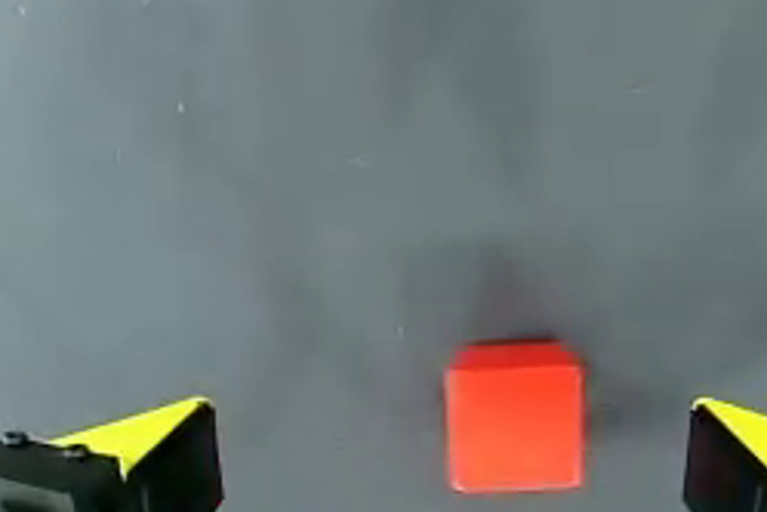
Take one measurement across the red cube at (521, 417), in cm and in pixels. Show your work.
True span ≈ 2.9 cm
Edges: (448, 417), (580, 417)
Span in the image = 580 − 448 = 132 px
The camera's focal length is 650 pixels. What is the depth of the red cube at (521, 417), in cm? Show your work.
Depth = focal length × true span / span in the image = 650 × 2.9 / 132 = 14.3 cm
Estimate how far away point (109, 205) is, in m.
0.179
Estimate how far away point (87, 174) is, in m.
0.181
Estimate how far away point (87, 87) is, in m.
0.182
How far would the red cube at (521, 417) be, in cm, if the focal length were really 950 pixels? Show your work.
Depth = focal length × true span / span in the image = 950 × 2.9 / 132 = 20.9 cm
